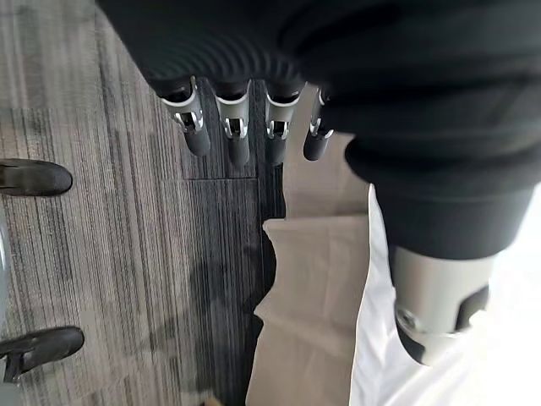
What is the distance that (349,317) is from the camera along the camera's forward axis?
0.460m

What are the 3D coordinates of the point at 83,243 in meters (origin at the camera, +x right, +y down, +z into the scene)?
(-0.396, 0.054, 0.551)

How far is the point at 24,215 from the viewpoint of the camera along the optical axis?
48.9 centimetres

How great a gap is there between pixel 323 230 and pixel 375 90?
0.404 meters

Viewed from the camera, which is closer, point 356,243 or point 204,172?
point 356,243

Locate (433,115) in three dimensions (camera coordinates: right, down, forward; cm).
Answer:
(3.3, -2.1, 5.5)

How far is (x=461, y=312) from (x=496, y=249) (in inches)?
0.98

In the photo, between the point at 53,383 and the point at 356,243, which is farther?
the point at 53,383

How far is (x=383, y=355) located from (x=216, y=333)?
1.706 feet

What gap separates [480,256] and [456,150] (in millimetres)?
33

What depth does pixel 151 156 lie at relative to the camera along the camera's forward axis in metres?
0.619

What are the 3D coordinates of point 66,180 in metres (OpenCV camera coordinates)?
(-0.410, -0.071, 0.524)

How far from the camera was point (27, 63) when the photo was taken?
0.474 meters

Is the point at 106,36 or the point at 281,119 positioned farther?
the point at 106,36

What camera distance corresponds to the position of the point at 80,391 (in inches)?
22.32

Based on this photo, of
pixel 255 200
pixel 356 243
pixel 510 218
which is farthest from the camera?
pixel 255 200

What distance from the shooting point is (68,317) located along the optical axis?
1.789 ft

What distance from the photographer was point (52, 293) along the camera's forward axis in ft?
1.725

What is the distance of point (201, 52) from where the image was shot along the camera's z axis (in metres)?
0.073

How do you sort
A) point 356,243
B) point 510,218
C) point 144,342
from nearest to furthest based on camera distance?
point 510,218, point 356,243, point 144,342

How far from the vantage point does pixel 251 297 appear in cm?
83.2

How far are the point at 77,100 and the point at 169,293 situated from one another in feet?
1.520

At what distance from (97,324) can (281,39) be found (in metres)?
0.701
